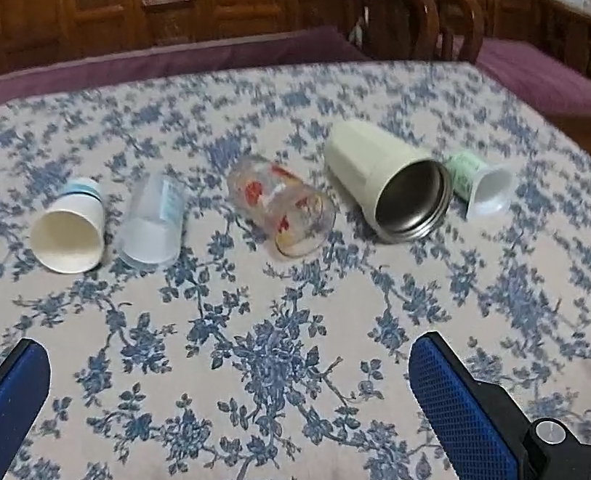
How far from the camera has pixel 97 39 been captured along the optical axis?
1200 mm

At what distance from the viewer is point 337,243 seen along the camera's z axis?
1.398ft

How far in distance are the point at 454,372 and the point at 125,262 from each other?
348 mm

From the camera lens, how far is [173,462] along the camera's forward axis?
0.258 m

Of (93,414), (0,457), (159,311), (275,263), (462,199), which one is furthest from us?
(462,199)

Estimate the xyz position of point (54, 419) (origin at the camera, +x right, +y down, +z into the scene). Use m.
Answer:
(-0.168, 0.133, 0.268)

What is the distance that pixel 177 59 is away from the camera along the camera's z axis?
1.129m

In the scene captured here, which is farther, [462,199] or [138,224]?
[462,199]

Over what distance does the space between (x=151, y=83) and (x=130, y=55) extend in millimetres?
571

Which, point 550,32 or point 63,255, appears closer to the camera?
point 63,255

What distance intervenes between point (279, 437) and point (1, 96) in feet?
3.920

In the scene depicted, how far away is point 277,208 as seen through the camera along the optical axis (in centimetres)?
37.8

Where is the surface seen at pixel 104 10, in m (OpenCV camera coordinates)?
(-0.576, -0.715, 1.162)

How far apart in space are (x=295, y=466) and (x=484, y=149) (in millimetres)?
491

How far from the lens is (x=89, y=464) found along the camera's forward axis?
0.813 ft

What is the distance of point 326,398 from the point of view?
0.996 feet

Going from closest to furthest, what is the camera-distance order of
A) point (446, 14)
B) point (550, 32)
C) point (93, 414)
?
point (93, 414) < point (446, 14) < point (550, 32)

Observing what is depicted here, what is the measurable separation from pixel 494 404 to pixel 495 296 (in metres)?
0.325

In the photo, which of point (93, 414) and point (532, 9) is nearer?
point (93, 414)

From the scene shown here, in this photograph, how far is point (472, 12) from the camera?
869mm

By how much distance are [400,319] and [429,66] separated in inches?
25.76

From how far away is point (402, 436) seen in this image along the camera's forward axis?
281mm

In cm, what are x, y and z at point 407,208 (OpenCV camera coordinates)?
(11.5, -3.1, 44.7)
